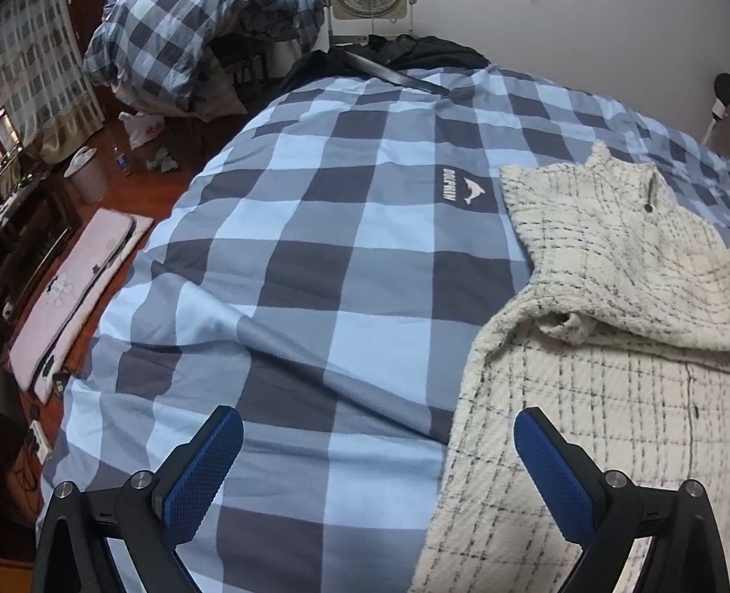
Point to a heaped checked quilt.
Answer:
(199, 26)

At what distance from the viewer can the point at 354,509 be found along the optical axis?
0.177m

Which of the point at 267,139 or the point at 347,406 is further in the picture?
the point at 267,139

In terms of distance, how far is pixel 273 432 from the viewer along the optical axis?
0.203m

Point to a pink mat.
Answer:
[74, 290]

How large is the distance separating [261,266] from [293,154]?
0.197 m

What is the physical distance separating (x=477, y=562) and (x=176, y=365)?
273 mm

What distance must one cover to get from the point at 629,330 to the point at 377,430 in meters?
0.224

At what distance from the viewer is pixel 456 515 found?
15.5cm

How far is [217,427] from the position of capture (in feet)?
0.294

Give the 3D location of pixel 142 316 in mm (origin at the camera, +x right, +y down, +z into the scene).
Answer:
(-220, 16, 265)

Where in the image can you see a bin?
(86, 173)

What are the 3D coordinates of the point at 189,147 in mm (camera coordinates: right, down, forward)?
(-916, -779, 1387)

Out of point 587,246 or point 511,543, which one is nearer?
point 511,543

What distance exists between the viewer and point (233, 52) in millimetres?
940

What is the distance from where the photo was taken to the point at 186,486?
0.211 feet

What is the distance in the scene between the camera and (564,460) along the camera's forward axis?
0.069 meters

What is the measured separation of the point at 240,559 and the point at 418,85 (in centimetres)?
70.1

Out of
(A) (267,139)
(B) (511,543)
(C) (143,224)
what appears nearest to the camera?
(B) (511,543)

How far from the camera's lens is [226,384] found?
0.749ft

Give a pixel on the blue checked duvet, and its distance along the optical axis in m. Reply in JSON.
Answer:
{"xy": [321, 242], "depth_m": 0.304}
